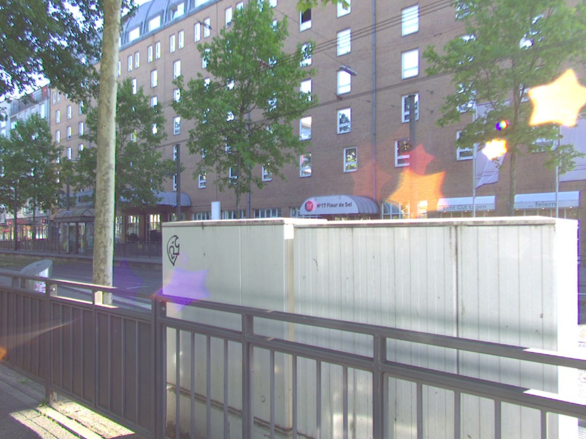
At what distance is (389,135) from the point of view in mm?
31202

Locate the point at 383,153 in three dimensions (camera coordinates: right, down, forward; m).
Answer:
(5.95, -4.24, 31.43)

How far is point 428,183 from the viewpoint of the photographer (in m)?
29.5

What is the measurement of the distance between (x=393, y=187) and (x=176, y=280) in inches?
729

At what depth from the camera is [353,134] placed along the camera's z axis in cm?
3278

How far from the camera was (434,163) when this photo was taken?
96.4 ft

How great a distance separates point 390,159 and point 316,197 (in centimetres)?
615

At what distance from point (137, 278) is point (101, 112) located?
1465 cm

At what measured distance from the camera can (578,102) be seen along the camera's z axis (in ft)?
40.8

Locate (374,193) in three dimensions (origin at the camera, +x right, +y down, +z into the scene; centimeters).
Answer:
(538, -172, 3162)

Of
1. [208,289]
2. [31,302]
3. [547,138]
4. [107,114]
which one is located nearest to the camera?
[107,114]

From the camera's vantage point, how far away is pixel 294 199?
35.8 meters

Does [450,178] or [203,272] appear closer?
[203,272]

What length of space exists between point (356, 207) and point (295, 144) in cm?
1020

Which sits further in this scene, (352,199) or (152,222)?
(152,222)

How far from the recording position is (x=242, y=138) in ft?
66.5

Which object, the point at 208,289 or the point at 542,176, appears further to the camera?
the point at 542,176

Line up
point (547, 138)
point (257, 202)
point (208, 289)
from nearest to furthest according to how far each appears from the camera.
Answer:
point (547, 138), point (208, 289), point (257, 202)

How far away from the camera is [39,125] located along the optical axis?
37.9 meters

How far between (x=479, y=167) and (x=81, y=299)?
19.7 metres

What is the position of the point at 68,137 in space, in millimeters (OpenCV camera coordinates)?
(-30220, -10817, 59319)

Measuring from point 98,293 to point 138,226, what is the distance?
132 ft

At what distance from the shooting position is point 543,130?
1184cm
